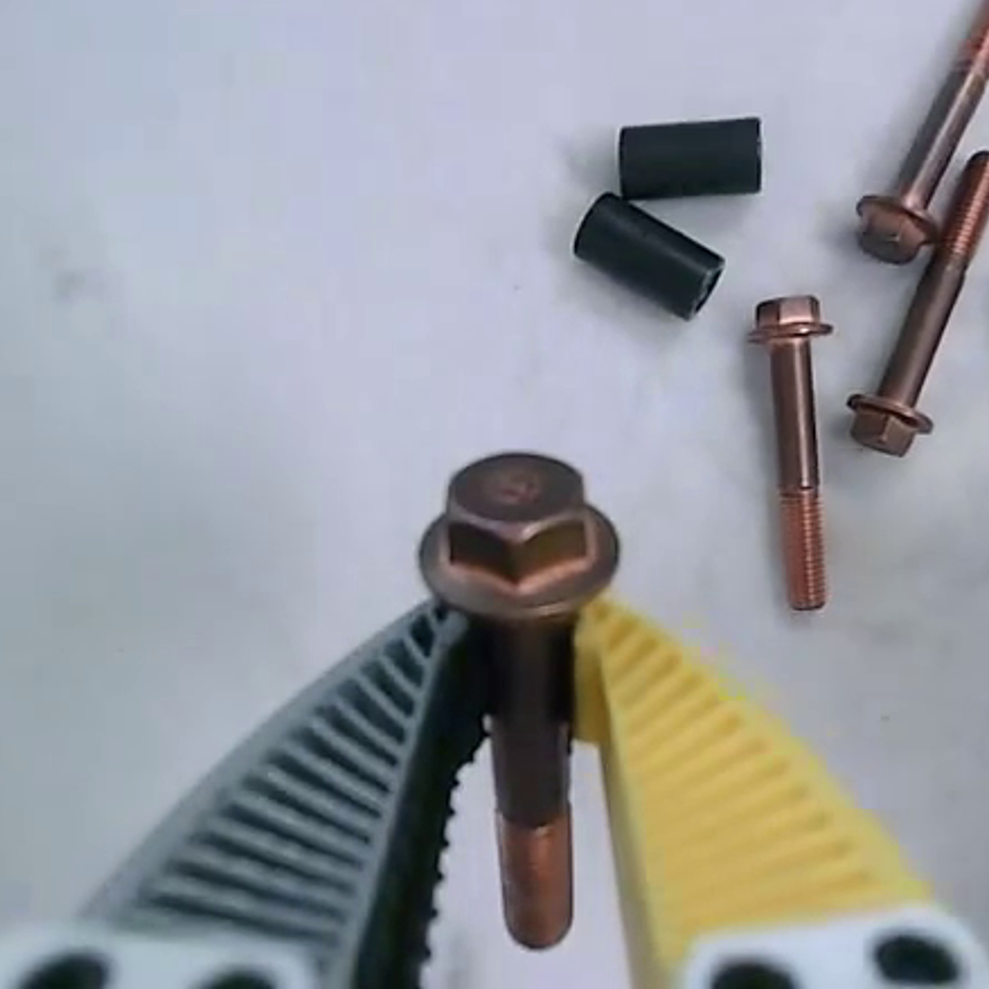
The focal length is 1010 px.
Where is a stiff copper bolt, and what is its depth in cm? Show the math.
Location: (787, 323)
Opposite edges: (785, 570), (792, 296)
Size in pixels = √((792 − 785)² + (570 − 296)²) = 274 px
Real size ≈ 6.7 cm
Distance from the camera = focal length × real size / size in pixels = 1010 × 6.7 / 274 = 24.7 cm
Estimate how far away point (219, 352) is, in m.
0.283
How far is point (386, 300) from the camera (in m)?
0.275
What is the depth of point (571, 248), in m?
0.266
